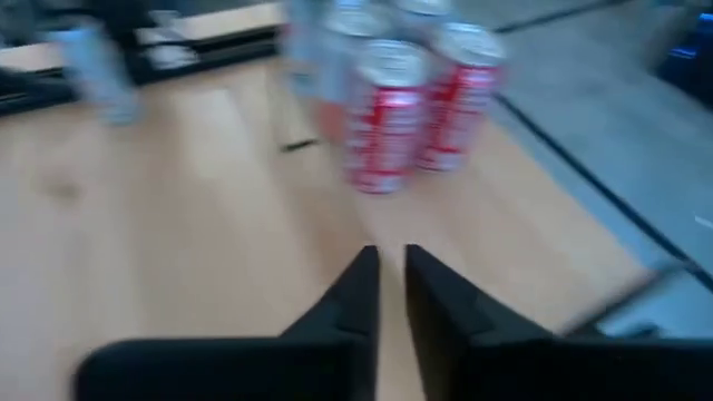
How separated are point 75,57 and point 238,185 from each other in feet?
0.87

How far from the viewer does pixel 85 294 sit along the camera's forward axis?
40.9cm

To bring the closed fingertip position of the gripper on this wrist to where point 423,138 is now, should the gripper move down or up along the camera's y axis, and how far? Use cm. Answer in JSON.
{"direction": "up", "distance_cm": 7.1}

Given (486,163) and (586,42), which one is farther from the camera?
(586,42)

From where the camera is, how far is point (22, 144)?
20.91 inches

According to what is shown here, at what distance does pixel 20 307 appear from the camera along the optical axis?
15.60 inches

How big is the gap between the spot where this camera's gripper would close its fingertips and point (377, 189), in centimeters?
22.3

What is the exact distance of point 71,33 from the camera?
1.479ft

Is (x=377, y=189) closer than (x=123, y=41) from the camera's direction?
Yes

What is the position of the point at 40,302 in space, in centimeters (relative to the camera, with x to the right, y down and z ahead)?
(-35.0, 11.4, 40.1)

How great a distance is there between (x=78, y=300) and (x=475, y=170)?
457 millimetres

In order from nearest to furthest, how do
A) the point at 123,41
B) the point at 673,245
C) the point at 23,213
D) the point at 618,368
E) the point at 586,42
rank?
the point at 618,368
the point at 23,213
the point at 123,41
the point at 673,245
the point at 586,42

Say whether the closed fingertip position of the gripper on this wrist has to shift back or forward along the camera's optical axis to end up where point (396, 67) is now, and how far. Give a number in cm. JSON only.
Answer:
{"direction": "forward", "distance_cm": 14.8}

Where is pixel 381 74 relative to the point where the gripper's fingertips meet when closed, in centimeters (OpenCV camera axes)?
(0.8, -10.6, 14.4)

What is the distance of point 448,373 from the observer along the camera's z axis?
67mm

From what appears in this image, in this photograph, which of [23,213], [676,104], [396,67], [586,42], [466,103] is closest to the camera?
[396,67]

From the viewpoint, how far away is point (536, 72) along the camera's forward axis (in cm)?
205.5

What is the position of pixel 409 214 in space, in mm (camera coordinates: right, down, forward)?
(50, 13, 331)

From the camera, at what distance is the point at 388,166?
0.997 feet

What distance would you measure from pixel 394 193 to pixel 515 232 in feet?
0.37

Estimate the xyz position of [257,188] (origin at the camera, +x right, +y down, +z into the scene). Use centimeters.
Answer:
(-13.7, -1.5, 51.4)

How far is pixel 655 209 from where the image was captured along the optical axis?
1.52m

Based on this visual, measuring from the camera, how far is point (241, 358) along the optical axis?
3.6 centimetres

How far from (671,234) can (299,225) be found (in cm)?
166.7

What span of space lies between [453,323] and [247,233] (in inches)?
17.25

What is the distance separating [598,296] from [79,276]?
53.6 centimetres

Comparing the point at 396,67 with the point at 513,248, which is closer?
the point at 396,67
